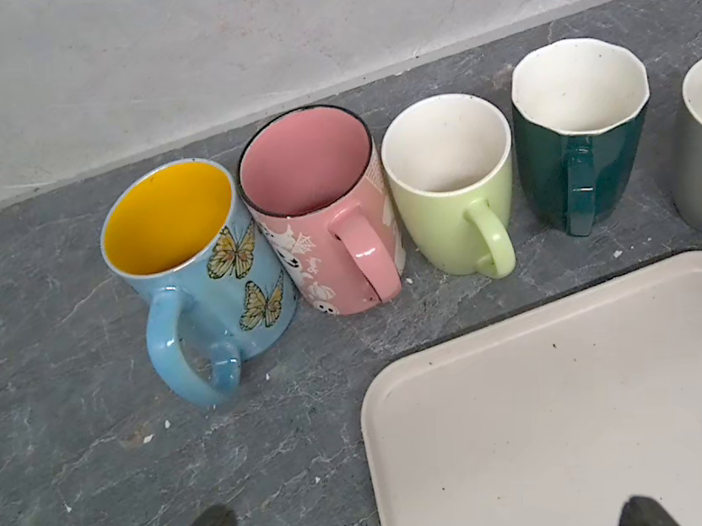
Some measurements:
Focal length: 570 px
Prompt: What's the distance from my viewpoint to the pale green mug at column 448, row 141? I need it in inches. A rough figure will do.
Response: 16 in.

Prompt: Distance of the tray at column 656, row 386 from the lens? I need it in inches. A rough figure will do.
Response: 14 in.

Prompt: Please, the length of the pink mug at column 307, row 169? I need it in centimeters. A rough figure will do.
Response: 14 cm.

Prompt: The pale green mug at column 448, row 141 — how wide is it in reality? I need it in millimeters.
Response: 74 mm.

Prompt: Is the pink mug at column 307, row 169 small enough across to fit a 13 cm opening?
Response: Yes.

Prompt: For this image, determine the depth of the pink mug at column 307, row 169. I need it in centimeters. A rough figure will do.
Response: 39 cm.

